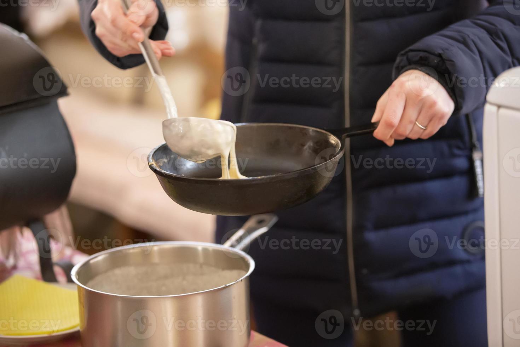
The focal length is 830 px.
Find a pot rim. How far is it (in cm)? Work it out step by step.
Position in the image: (162, 242)
Edge pixels: (70, 272), (253, 261)
Apparent size = sqrt((253 - 70)^2 + (272 - 261)^2) = 183 px
Actual size ≈ 21.0 cm
Distance from the camera = focal length * actual size / apparent size = 830 * 21.0 / 183 = 95.2 cm
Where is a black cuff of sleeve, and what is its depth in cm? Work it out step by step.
Position in the image: (435, 76)
Edge pixels: (409, 65), (456, 97)
Apparent size = sqrt((456 - 409)^2 + (97 - 65)^2) = 57 px
Actual size ≈ 7.1 cm
Distance from the camera = focal length * actual size / apparent size = 830 * 7.1 / 57 = 103.4 cm
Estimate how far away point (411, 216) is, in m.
1.23
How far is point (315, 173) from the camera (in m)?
0.91
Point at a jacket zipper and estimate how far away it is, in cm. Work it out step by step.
Position in the image: (476, 160)
Edge pixels: (470, 114), (479, 197)
Apparent size = sqrt((479 - 470)^2 + (197 - 114)^2) = 83 px
Actual size ≈ 12.1 cm
Distance from the camera = focal length * actual size / apparent size = 830 * 12.1 / 83 = 121.0 cm
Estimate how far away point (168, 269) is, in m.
1.00
